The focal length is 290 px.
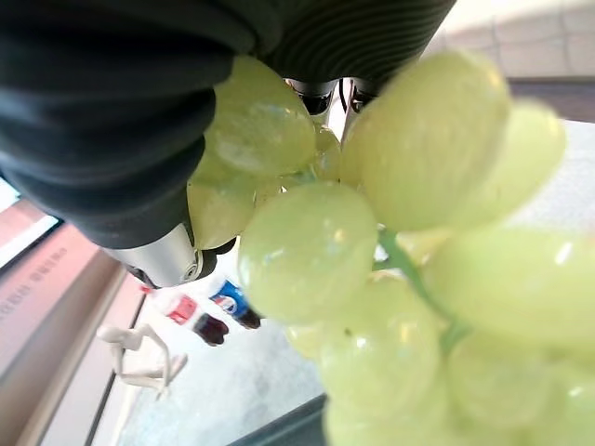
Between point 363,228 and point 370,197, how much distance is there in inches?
0.48

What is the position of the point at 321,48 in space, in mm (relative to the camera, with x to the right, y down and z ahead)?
(8, -42, 64)

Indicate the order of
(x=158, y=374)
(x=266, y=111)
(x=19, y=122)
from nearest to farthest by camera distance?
(x=19, y=122), (x=266, y=111), (x=158, y=374)

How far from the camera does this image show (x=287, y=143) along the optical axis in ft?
0.221

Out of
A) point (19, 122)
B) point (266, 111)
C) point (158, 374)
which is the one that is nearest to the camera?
point (19, 122)

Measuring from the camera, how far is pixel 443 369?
6.4cm

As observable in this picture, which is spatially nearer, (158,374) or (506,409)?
(506,409)

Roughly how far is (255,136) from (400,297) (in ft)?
0.151

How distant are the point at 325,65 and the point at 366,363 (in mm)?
67

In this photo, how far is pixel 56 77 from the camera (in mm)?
34

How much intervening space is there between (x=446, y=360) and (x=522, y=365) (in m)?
0.014

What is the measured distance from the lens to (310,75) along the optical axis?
7.9 centimetres

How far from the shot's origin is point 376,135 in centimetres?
7.0

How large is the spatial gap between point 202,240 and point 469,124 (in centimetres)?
6.4

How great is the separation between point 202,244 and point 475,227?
66 mm

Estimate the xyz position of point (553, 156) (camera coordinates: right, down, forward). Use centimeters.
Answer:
(6.4, -1.9, 6.9)

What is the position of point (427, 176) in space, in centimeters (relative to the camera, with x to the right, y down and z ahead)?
(3.0, -1.3, 6.1)

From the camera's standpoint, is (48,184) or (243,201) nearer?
(48,184)

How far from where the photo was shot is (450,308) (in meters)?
0.068

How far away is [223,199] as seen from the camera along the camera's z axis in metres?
0.068

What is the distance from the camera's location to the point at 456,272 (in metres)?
0.067

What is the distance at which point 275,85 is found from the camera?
0.062 m

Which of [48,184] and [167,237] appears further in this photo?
[167,237]
